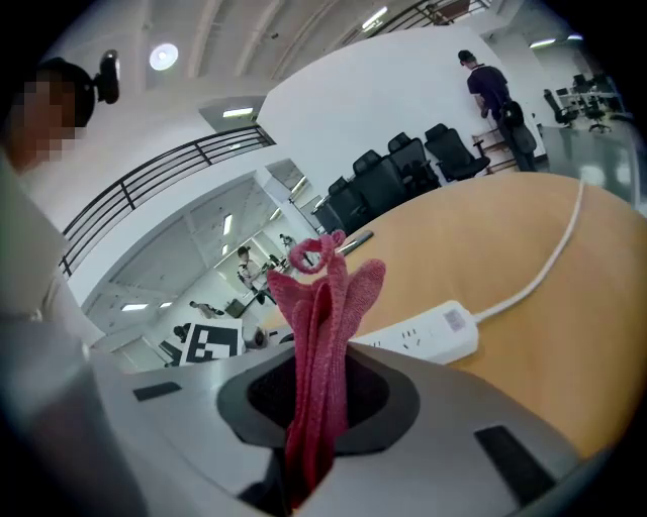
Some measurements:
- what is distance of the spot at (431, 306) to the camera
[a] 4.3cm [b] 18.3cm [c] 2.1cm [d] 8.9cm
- [b]
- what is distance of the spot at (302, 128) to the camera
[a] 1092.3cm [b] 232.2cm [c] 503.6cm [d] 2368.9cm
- [b]
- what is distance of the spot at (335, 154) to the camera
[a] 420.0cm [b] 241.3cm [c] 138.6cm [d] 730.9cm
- [b]
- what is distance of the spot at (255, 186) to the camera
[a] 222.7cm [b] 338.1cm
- [b]
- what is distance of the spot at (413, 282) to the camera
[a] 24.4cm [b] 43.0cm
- [a]
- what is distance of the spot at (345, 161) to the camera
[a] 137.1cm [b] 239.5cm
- [b]
